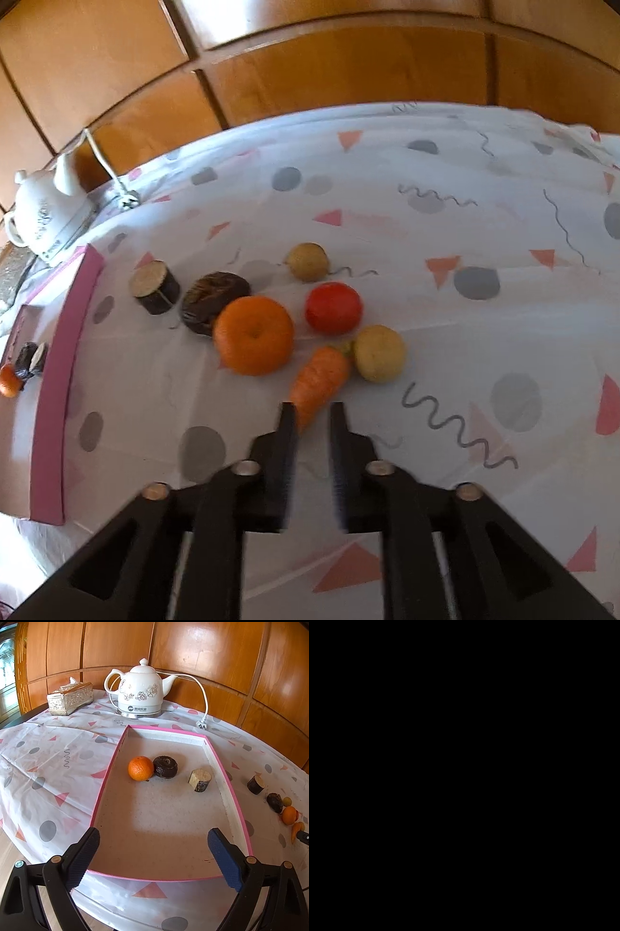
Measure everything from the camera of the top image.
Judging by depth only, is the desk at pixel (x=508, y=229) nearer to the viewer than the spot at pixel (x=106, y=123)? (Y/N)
Y

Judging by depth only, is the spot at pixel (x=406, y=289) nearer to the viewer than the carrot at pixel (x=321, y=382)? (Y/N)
N

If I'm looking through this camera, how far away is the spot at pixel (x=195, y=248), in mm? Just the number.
243

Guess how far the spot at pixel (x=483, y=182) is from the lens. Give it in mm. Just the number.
203

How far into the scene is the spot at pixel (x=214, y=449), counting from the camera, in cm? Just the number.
13.3

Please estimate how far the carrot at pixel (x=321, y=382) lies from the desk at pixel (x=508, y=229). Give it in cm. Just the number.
18.0

